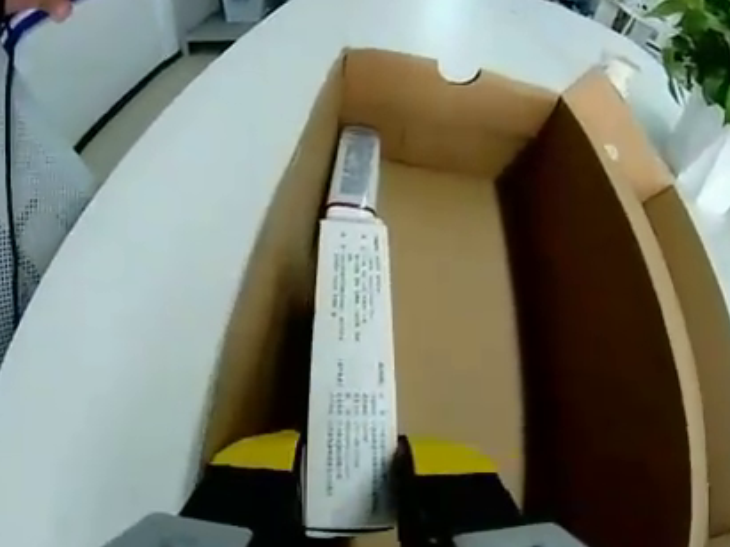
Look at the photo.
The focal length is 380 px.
The point at x=604, y=166 — depth? A rough figure will do. Say it as you would aloud. Answer: Seventeen centimetres
Quick check: how far is the point at x=217, y=217 from the point at x=228, y=9? A rough figure will do. Say it as you would aloud. Answer: Two hundred thirty-eight centimetres
Would the point at x=217, y=217 be more than 50 centimetres from the camera in this shot? Answer: Nope
Find which of the point at x=228, y=9 and the point at x=652, y=345 lies farther from the camera. Answer: The point at x=228, y=9
Is the point at x=256, y=167 less than 40 centimetres out from the lens? Answer: Yep
Checking: how far is the point at x=482, y=375 from my camera right now? A rough figure will do. Say it as you would aloud. Answer: Nineteen centimetres
How far from the point at x=652, y=345 is the point at x=604, y=166? A rough figure will do. Say it as you would aloud. Answer: Ten centimetres
How far back from the lens is the point at x=365, y=185? A rough figure will do. Say it as you would aloud. Answer: Twenty-one centimetres
